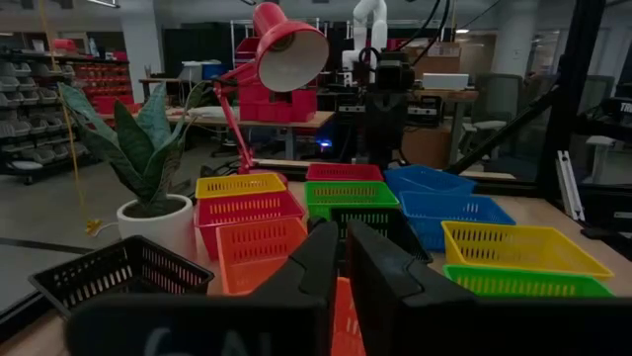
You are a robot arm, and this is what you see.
Along the gripper's pointing direction, the yellow basket near <484, 245> lies ahead of the fingertips by 299 mm.
To aim the arm at the black basket near <132, 266>, jog it 263 mm left and 199 mm down.
The remaining forward travel before the fingers are even with the black basket near <132, 266> is 268 mm.
Depth aside, aligning with the yellow basket near <484, 245> needs a move of 225 mm right and 185 mm down.
